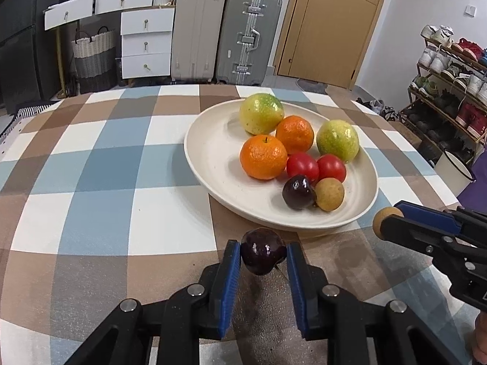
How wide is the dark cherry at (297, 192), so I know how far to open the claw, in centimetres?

3.2 centimetres

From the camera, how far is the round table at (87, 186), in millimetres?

199 millimetres

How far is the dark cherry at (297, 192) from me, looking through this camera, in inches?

8.7 inches

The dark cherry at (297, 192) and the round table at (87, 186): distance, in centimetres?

23.5 centimetres

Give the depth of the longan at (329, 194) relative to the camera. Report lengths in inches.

8.8 inches

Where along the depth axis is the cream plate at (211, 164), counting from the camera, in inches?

10.0 inches

